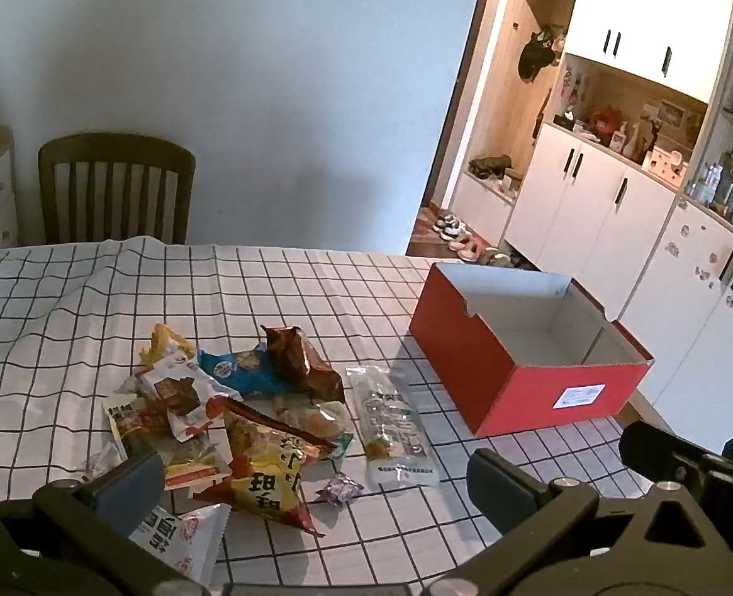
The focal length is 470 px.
<question>From the camera's point of view, how much farther is point 319,132 than the wooden chair at pixel 114,187?</question>
<answer>0.6 feet.</answer>
<question>From the camera's point of view, how much farther is point 598,87 than point 379,147?
A) 5.0 feet B) 7.4 feet C) 3.3 feet</question>
<answer>C) 3.3 feet</answer>
<question>From the camera's point of view, how much farther is point 606,67 than point 307,70?
A) 10.0 feet B) 4.5 feet C) 3.0 feet D) 6.7 feet</question>
<answer>C) 3.0 feet</answer>
<question>From the camera's point of view, how much farther is point 689,154 than point 405,11?
A) 1.2 feet B) 2.2 feet</question>
<answer>B) 2.2 feet</answer>
<question>How far does the open red box at pixel 528,349 lie from the point of view of this shot?
A) 2.3 feet B) 1.5 feet</question>
<answer>A) 2.3 feet</answer>
